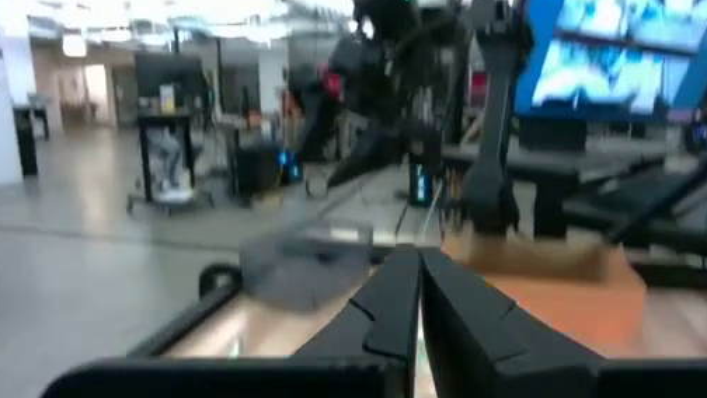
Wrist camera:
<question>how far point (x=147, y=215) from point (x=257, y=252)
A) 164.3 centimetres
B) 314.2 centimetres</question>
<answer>B</answer>
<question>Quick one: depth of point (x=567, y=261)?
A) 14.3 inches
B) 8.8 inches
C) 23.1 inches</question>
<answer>C</answer>
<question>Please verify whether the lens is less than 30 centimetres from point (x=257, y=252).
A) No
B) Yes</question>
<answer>A</answer>
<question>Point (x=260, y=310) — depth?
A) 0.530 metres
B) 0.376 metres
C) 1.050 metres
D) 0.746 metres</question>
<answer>A</answer>
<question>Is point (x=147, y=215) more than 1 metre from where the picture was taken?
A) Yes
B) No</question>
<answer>A</answer>
